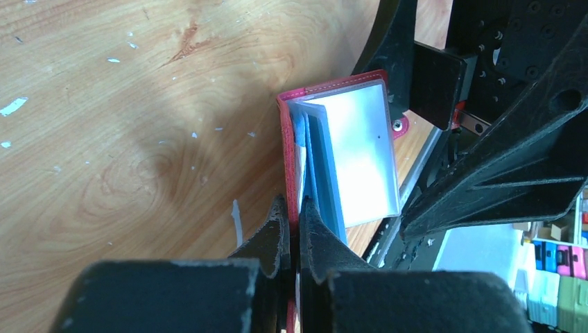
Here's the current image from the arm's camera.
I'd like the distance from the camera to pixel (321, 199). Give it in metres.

About 0.145 metres from the camera.

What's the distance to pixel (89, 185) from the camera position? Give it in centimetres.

Approximately 11.8 centimetres.

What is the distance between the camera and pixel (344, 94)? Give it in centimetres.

Somewhere near 18.1 centimetres.

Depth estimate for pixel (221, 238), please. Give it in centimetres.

Close to 16.0 centimetres.

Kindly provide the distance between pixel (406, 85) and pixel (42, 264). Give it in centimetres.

Looks like 22.2 centimetres.

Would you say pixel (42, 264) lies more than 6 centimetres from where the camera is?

yes

